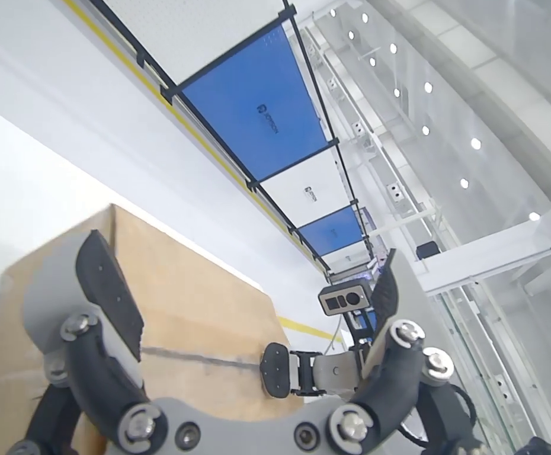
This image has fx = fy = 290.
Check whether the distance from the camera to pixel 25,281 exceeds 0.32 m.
nope

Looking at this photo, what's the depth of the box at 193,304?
That's 0.3 m.

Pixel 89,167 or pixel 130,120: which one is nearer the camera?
Pixel 89,167 is closer to the camera.

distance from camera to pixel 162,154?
Approximately 1.9 m.

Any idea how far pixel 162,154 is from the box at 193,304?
Roughly 1.9 m in a straight line.

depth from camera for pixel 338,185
Approximately 3.8 m.

